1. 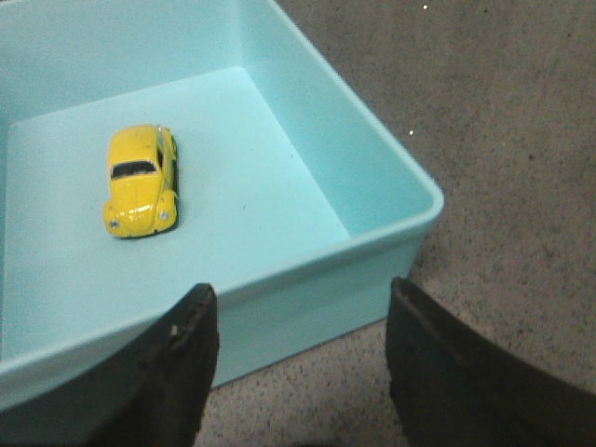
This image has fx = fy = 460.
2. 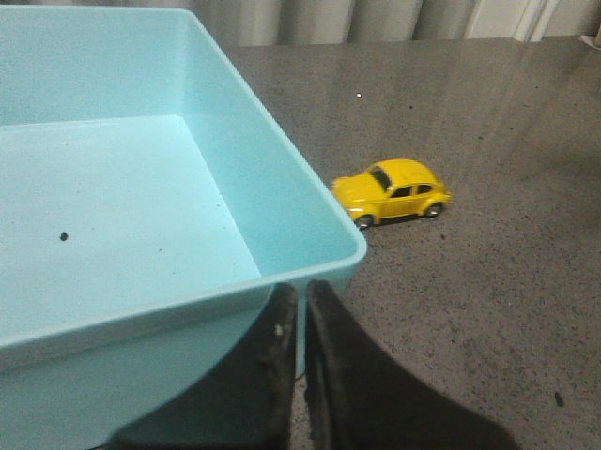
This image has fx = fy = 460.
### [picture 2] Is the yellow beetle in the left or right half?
right

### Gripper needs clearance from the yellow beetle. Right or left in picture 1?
right

